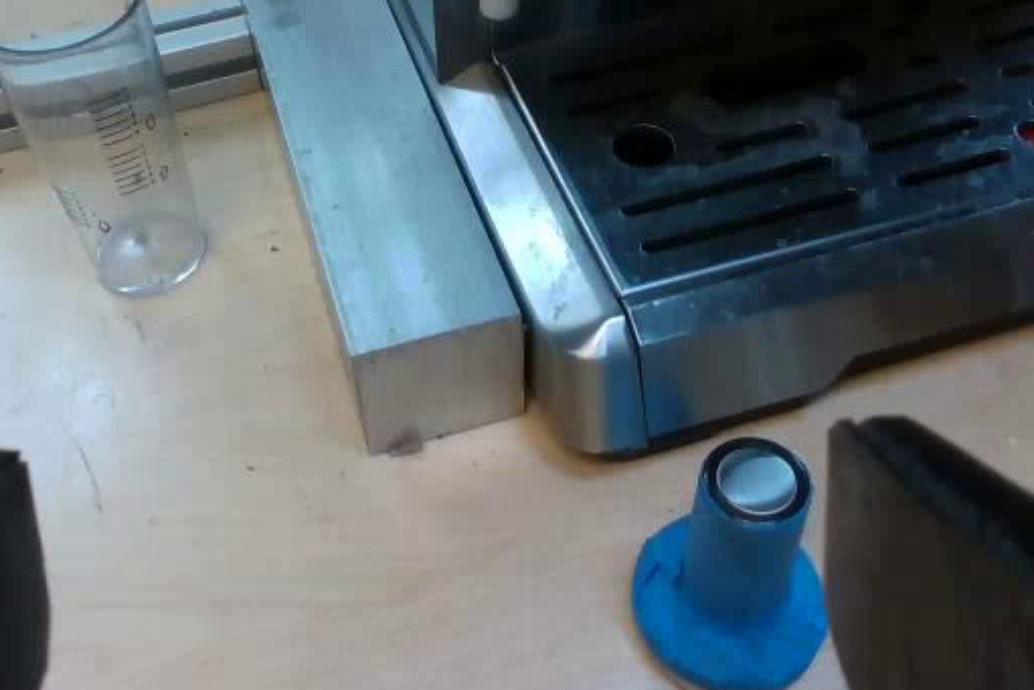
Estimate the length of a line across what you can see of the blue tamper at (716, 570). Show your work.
Actual span ≈ 4.6 cm
Endpoints: (634, 579), (809, 560)
Span in pixels = sqrt((809 - 634)^2 + (579 - 560)^2) = 176 px
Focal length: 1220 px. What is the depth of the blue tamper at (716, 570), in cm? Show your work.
Distance = focal length * actual span / span in pixels = 1220 * 4.6 / 176 = 31.9 cm
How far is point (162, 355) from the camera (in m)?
0.42
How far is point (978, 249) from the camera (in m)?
0.35
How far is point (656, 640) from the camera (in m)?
0.32
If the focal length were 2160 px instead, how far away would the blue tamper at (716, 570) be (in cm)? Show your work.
Distance = focal length * actual span / span in pixels = 2160 * 4.6 / 176 = 56.5 cm
